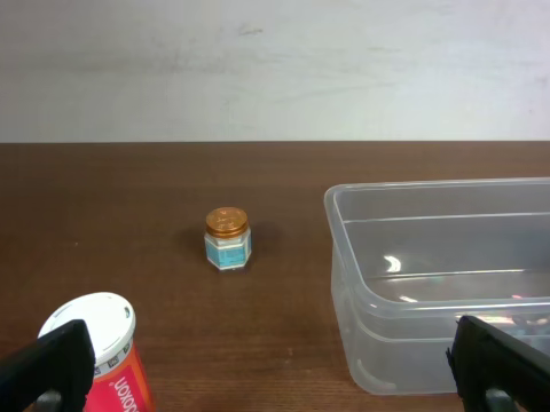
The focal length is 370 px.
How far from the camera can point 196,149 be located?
23.48 inches

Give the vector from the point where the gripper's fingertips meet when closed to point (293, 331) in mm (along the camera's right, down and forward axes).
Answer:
(16, 67, 204)

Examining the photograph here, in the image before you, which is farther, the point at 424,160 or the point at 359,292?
the point at 424,160

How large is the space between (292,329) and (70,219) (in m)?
0.30

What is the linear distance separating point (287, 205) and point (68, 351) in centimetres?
38.0

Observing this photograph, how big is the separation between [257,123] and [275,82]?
0.07 m

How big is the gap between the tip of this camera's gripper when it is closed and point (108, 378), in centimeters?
9.3

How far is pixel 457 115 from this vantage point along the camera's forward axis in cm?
59.4

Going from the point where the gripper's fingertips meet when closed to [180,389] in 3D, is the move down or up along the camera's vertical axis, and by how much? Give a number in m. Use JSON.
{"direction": "down", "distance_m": 0.094}

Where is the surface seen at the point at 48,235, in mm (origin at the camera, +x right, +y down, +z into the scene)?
(-249, 32, 408)

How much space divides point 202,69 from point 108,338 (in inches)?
19.14

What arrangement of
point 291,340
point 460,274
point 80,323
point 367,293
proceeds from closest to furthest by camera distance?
point 80,323 → point 367,293 → point 291,340 → point 460,274

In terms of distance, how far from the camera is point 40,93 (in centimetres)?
57.9

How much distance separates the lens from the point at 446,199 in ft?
1.02

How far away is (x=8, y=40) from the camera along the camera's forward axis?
0.54 m

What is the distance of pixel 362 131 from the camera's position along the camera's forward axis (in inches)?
24.00

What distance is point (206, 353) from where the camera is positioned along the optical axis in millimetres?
282

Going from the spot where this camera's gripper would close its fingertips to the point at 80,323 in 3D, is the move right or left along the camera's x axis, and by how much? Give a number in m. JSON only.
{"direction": "left", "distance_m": 0.047}

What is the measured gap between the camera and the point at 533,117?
0.59 meters

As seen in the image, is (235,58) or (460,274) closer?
(460,274)

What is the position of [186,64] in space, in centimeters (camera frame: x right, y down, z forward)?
(-13.3, -21.2, 55.6)

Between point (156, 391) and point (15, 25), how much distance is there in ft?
1.82

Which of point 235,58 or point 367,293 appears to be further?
point 235,58

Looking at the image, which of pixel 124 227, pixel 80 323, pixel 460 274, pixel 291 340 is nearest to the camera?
pixel 80 323

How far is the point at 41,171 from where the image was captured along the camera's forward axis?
0.54m

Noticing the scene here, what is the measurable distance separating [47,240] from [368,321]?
353mm

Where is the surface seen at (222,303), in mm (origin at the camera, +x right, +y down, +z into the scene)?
(-45, 85, 324)
